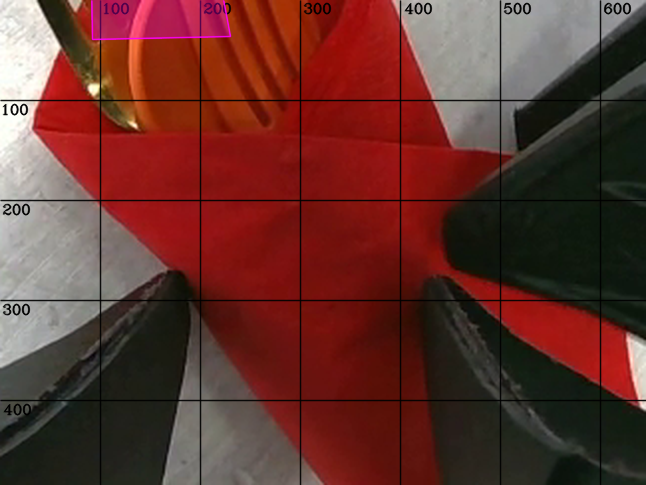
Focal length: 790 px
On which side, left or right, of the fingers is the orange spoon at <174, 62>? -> left
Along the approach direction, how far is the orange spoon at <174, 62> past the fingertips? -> 2.4 cm
